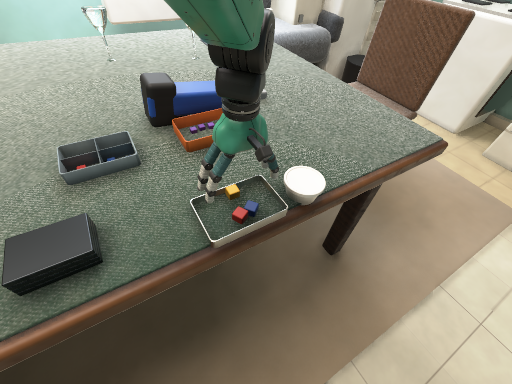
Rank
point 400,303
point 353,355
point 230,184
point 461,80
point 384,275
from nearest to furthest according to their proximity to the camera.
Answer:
point 230,184 < point 353,355 < point 400,303 < point 384,275 < point 461,80

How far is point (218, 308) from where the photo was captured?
3.590 ft

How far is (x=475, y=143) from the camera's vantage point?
2.15 meters

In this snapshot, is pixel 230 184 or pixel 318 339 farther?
pixel 318 339

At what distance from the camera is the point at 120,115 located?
0.75m

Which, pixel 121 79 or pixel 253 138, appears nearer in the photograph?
pixel 253 138

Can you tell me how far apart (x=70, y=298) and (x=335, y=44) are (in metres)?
2.77

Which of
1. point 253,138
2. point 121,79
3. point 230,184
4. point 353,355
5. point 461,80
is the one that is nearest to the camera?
point 253,138

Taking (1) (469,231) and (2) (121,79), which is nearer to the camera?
(2) (121,79)

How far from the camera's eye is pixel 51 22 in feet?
7.86

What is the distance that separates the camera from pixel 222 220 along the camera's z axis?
0.51 m

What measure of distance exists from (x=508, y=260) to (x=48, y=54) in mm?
2497

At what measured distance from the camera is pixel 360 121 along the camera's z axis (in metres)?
0.81

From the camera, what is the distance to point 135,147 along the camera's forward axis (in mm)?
649

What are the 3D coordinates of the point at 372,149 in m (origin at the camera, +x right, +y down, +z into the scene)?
(0.339, -0.123, 0.712)

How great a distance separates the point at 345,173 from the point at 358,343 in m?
0.82

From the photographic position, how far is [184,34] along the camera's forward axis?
1.31m

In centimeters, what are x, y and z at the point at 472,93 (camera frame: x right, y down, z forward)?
(177.6, -80.8, 201.1)

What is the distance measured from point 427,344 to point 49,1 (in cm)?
383.4

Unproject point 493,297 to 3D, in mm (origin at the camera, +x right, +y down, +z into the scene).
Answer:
(1185, 527, 1223)

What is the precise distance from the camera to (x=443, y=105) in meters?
2.21

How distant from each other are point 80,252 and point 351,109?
0.87 m

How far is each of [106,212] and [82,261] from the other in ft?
0.41
